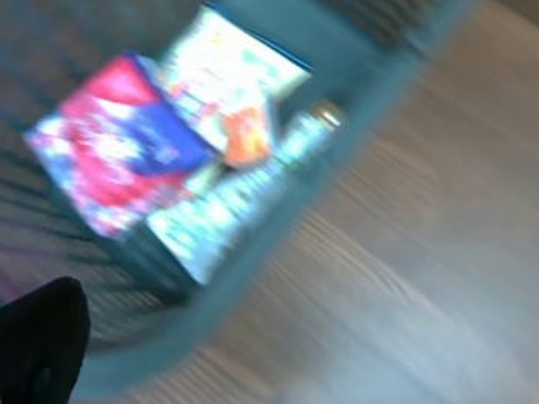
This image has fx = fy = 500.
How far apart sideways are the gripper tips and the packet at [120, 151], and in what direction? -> Looks like 19.5 cm left.
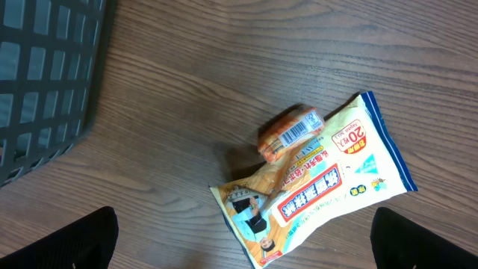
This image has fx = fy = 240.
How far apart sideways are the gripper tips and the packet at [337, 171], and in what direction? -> Looks like 11.4 cm right.
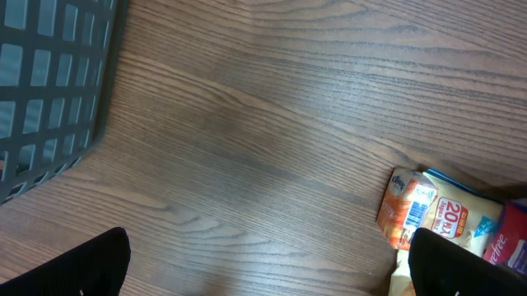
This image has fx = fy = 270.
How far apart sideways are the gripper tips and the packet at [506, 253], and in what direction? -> Looks like 22.7 cm right.
